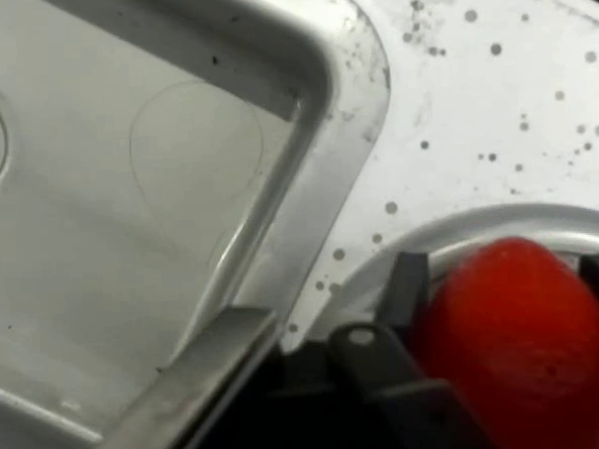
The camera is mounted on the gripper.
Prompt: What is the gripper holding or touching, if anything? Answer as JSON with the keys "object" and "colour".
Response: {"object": "rounded object", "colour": "red"}

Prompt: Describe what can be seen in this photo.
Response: A silver-grey, sink-like metal basin with rounded corners fills the left side, next to a white surface with grey speckles. At the lower right, a rounded red object sits between dark gripper fingers, over a round silver-rimmed piece. More of the dark gripper shows along the bottom edge.

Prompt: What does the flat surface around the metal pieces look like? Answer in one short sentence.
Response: It is white with scattered grey spots.

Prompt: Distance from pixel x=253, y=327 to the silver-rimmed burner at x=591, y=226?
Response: about 9.9 centimetres

